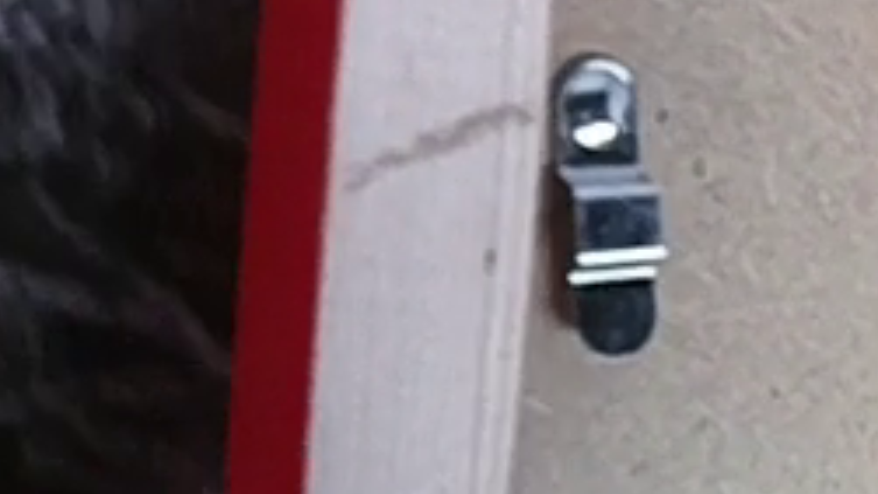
* **the small metal clip seen at (620, 247) major axis length:** 27mm.
* **measured depth of the thin bright red strip seen at (302, 19):** 89mm.
